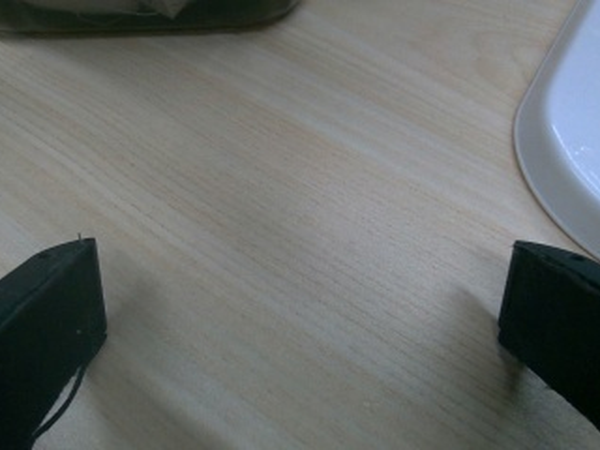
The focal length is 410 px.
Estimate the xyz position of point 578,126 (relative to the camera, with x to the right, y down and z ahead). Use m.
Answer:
(0.077, -0.027, 0.119)

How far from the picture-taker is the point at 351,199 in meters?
0.115

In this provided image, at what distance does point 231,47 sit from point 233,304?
90 millimetres

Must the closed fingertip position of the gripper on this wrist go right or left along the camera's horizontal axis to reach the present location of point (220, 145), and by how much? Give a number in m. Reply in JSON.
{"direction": "left", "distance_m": 0.022}

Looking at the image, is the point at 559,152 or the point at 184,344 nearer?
the point at 184,344

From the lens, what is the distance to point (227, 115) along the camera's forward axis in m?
0.125

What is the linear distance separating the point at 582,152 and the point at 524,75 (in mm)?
40

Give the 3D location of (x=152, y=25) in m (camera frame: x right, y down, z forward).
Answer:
(-0.051, -0.069, 0.135)

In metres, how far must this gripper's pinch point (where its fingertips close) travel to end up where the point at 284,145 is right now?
0.032

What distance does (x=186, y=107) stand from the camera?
0.125m

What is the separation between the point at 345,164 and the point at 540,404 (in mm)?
74

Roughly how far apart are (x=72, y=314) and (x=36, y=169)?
2.65 inches

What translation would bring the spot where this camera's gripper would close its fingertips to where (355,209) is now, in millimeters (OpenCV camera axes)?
(16, -11, 1)

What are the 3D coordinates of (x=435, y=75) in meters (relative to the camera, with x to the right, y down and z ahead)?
(0.044, -0.049, 0.138)

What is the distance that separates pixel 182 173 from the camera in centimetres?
11.4

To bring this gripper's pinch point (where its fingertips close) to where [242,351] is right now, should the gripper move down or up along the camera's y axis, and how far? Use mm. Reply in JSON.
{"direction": "down", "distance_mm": 23}

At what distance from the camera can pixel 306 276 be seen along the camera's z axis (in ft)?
0.340

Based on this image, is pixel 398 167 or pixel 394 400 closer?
pixel 394 400

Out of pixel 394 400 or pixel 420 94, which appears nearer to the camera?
pixel 394 400

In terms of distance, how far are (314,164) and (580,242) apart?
0.243 feet

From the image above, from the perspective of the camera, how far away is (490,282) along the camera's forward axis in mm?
107

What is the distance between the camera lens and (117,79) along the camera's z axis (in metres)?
0.128

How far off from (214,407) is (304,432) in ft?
0.066

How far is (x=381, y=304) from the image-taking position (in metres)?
0.102

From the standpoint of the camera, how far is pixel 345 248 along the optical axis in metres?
0.108
